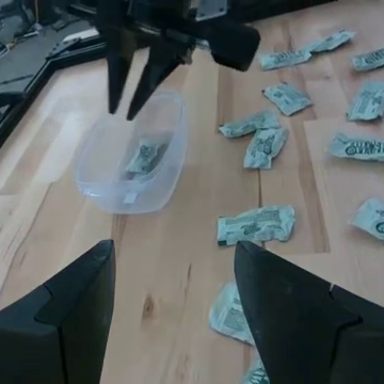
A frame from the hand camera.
Point x=358, y=49: more than 200 mm from the lens or not?
Answer: yes
Guess how far point x=280, y=145 is from the lens. (in millimetres)
Answer: 337
At what distance from the camera does point x=96, y=221 appear in millimetres?
Answer: 325
